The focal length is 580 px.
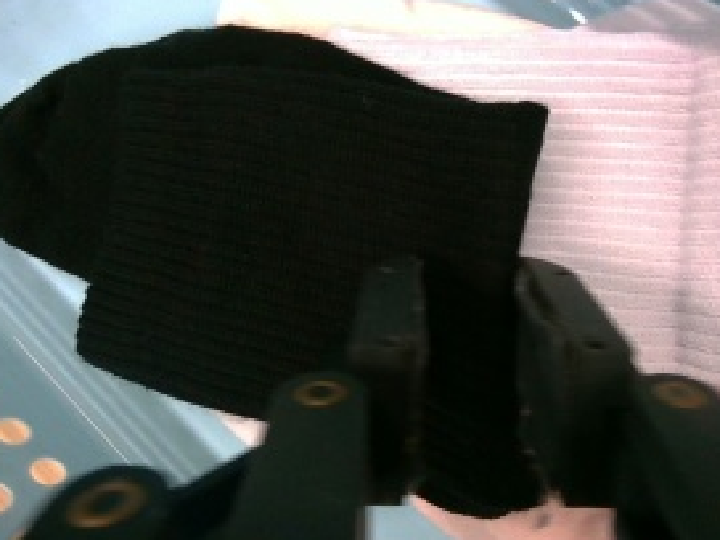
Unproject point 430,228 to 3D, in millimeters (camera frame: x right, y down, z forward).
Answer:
(12, -7, 98)

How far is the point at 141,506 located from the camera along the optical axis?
5.7cm

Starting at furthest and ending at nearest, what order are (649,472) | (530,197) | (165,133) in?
(165,133), (530,197), (649,472)

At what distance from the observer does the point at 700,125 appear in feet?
0.343

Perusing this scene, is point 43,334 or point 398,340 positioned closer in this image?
point 398,340

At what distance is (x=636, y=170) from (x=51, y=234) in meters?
0.142

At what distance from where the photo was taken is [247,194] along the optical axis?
12.4cm

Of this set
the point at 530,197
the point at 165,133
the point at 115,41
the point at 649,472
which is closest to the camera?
the point at 649,472

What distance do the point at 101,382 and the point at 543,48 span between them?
15.2 cm

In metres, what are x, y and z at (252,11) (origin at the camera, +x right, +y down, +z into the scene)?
(-0.028, -0.068, 0.154)

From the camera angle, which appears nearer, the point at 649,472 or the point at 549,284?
the point at 649,472

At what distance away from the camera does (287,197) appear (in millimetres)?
122

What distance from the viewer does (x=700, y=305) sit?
0.104 metres

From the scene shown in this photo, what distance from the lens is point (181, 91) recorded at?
0.132m

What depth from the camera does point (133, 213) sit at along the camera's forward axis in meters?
0.135

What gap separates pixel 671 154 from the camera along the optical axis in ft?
0.351

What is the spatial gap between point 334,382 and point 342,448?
0.52 inches

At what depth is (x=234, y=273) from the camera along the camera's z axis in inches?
4.96

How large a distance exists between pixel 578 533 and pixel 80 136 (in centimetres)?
14.9

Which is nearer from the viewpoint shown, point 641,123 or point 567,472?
point 567,472

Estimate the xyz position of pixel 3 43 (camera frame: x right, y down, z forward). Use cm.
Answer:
(-10.7, -6.8, 18.3)

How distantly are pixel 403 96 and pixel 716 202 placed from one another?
0.064 metres

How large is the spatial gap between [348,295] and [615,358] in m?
0.046
